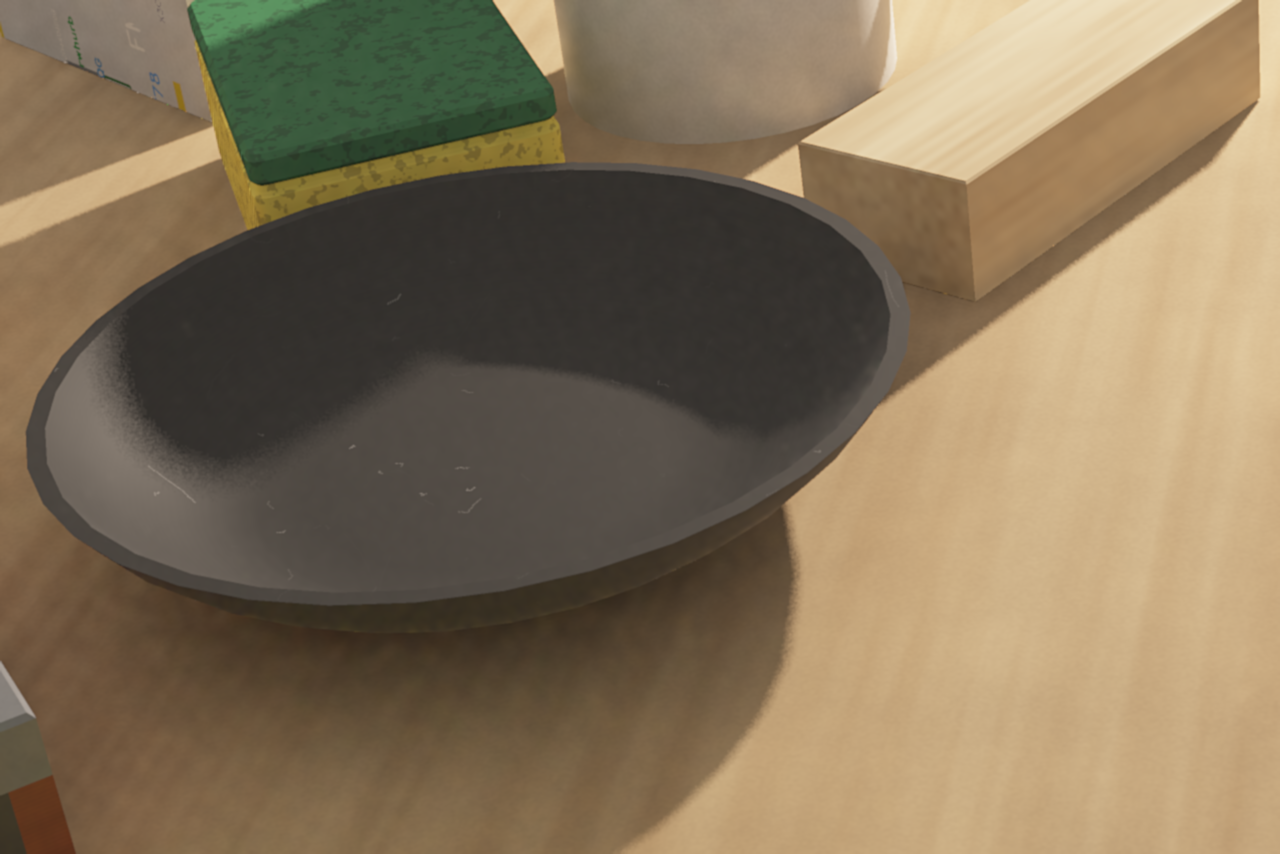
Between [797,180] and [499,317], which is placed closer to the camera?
[499,317]

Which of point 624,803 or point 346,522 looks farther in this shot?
point 346,522

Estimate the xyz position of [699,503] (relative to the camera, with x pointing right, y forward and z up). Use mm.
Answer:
(9, 412, -12)

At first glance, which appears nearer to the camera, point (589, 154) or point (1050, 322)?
point (1050, 322)

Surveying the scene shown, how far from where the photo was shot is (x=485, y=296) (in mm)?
470

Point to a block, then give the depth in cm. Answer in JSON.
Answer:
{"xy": [1030, 131], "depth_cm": 46.7}

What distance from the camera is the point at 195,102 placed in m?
0.578

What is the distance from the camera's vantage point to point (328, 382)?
0.458 meters

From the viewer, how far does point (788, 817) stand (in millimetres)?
351

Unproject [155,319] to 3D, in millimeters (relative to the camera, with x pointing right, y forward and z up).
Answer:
(-80, 451, 18)

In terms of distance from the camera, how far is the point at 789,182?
515 millimetres

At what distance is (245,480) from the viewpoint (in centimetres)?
43.5

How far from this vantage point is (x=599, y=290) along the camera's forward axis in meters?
0.466

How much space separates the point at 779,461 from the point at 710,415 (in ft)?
0.090

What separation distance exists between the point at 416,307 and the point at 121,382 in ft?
0.182

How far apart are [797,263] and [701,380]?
0.025 metres

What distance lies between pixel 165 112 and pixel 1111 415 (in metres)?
0.246

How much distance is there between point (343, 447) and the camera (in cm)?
44.1
